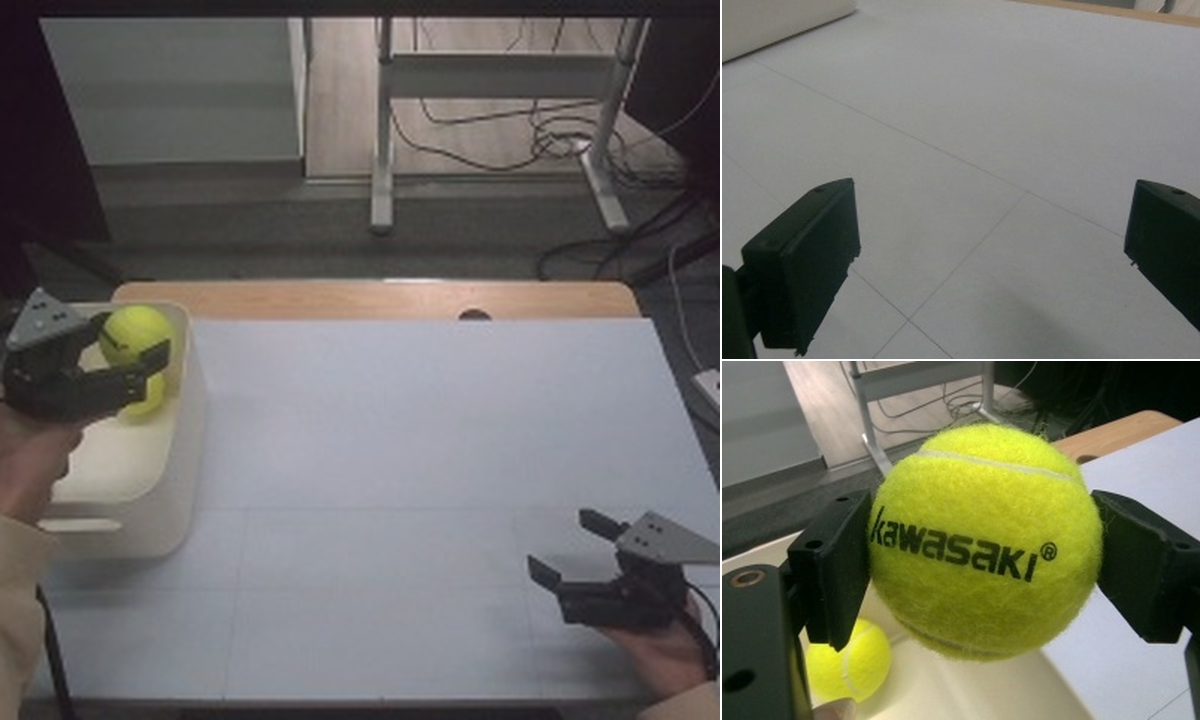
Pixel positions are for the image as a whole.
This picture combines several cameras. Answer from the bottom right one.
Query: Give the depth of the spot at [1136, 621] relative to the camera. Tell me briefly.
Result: 3.5in, roughly.
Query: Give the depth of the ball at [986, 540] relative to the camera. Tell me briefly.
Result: 3.3in, roughly.
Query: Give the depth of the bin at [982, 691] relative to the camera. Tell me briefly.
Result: 10.4in, roughly.
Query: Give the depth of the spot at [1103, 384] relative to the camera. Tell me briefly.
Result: 58.2in, roughly.
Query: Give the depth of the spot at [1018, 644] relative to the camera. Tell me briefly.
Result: 3.7in, roughly.
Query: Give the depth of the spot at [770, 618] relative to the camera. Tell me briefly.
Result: 2.4in, roughly.
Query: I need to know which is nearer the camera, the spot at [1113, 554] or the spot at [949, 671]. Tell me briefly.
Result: The spot at [1113, 554] is nearer.
